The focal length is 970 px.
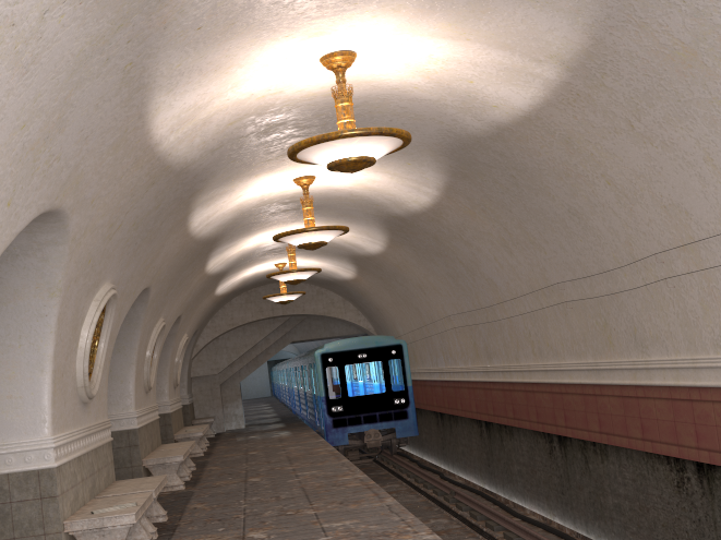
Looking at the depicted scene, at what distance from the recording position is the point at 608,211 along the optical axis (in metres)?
9.14

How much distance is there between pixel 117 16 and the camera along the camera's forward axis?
204 inches

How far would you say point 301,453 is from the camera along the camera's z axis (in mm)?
17741

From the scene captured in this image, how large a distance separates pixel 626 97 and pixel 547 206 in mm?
3017

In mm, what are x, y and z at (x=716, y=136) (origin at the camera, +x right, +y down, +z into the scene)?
(2452, -916, 6878)

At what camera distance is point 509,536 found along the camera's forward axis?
12622 millimetres

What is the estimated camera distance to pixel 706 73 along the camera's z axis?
6403mm

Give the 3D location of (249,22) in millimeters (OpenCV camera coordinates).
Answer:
(-751, -1663, 6535)

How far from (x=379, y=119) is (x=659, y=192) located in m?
3.05

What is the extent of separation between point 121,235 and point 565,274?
500 centimetres

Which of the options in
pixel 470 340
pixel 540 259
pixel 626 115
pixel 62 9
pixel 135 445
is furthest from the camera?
pixel 470 340

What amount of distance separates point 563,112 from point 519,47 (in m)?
1.00

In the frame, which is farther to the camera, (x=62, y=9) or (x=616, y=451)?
(x=616, y=451)

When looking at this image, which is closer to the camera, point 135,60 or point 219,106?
point 135,60

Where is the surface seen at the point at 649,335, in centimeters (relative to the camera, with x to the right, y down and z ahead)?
(277, 63, 945)

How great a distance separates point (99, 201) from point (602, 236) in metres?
4.86

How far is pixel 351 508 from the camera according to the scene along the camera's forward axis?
10227 mm

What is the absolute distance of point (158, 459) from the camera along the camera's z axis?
548 inches

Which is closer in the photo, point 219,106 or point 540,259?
point 219,106

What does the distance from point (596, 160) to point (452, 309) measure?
8.67m

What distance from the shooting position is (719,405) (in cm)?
827

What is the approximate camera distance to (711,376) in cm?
832

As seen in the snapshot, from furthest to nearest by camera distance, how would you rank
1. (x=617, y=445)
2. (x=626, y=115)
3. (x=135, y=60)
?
1. (x=617, y=445)
2. (x=626, y=115)
3. (x=135, y=60)
